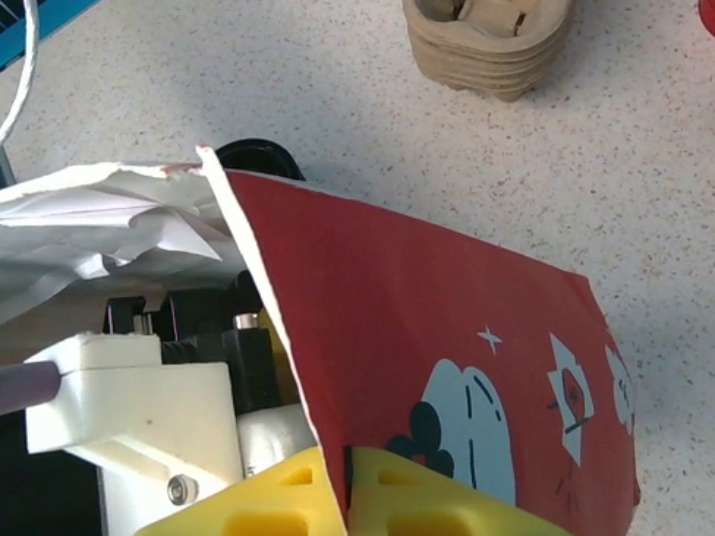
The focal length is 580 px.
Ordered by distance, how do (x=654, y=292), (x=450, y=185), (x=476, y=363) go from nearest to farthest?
(x=476, y=363) → (x=654, y=292) → (x=450, y=185)

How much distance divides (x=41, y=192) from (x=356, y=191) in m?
0.355

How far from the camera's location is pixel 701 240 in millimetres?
375

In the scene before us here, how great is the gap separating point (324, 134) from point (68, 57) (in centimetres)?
32.7

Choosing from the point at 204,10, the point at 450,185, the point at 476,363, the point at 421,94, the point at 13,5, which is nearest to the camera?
the point at 476,363

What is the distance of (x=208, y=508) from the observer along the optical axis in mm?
70

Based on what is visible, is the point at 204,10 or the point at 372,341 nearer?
the point at 372,341

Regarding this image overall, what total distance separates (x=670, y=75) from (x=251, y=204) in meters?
0.436

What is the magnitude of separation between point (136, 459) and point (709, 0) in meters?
0.484

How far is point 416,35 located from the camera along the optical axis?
1.278ft

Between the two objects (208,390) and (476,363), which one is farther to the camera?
(476,363)

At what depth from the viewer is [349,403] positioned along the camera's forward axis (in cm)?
9.0

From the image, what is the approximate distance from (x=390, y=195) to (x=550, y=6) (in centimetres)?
16.6

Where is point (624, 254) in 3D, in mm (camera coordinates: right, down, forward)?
(177, -9, 384)

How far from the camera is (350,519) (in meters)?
0.068

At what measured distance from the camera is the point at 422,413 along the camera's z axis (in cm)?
10.7

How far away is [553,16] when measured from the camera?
1.179 ft

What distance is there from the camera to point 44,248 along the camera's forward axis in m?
0.122

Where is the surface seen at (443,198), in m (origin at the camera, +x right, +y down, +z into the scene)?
(0.064, -0.052, 0.431)

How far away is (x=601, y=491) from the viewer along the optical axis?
0.185m

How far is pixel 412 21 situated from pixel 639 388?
27.5cm

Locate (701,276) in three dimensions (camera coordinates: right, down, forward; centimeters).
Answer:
(21.7, 0.5, 36.7)

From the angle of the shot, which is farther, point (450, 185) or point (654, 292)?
point (450, 185)
